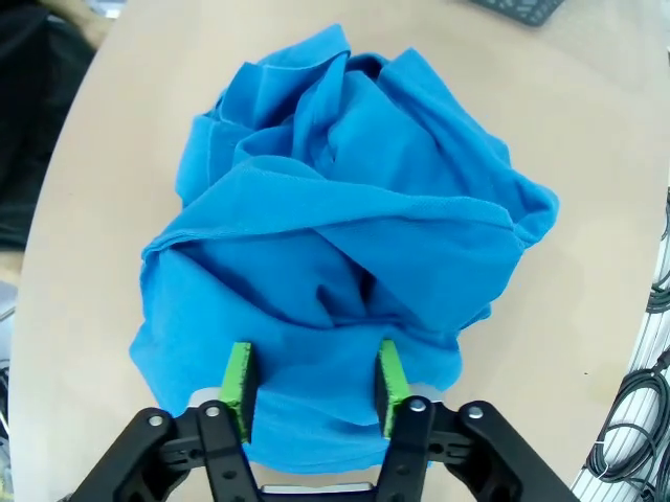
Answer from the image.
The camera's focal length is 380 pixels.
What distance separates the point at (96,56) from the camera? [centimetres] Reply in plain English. Approximately 29.9 cm.
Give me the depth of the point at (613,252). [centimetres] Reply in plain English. About 27.5 cm.
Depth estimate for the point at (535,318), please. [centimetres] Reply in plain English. Estimated at 27.8 cm.
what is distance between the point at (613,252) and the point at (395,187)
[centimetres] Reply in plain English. Around 23.5 cm, point to point.
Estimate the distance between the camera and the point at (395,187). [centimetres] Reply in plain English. I'd estimate 19.2 cm.
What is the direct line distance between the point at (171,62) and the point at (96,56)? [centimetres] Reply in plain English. About 10.0 cm, straight-line.
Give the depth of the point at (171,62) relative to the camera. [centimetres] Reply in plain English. 29.4 cm or so.
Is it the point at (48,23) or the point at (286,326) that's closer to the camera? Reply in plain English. The point at (286,326) is closest.
